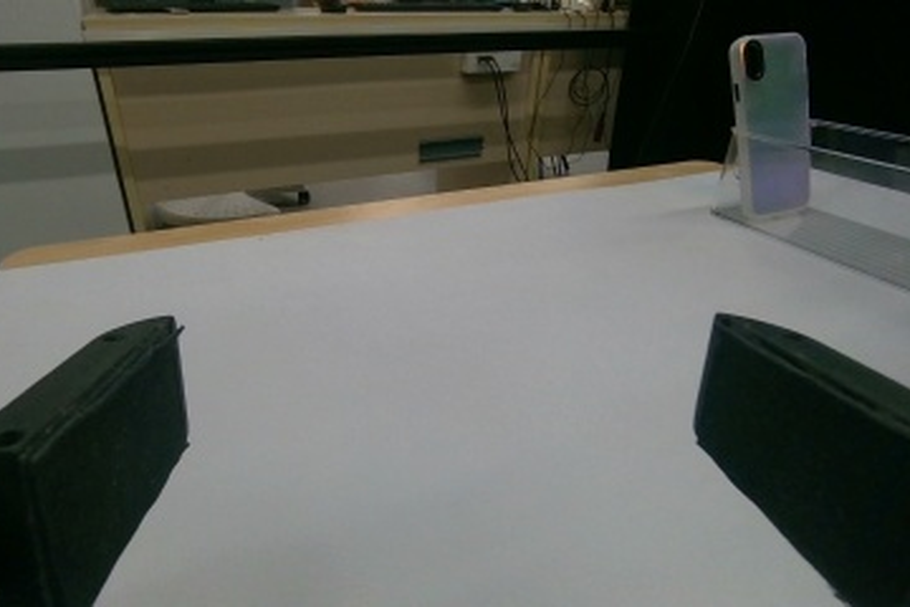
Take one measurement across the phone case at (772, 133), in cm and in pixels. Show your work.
Actual size ≈ 14.6 cm
Edges: (766, 36), (777, 213)
Size in pixels = √((777 − 766)² + (213 − 36)²) = 177 px
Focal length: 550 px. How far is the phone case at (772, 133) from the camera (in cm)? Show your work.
Depth = focal length × actual size / size in pixels = 550 × 14.6 / 177 = 45.4 cm
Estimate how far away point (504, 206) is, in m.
0.497
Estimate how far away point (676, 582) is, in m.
0.177
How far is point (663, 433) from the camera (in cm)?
23.9
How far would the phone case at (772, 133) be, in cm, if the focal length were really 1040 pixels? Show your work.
Depth = focal length × actual size / size in pixels = 1040 × 14.6 / 177 = 85.8 cm
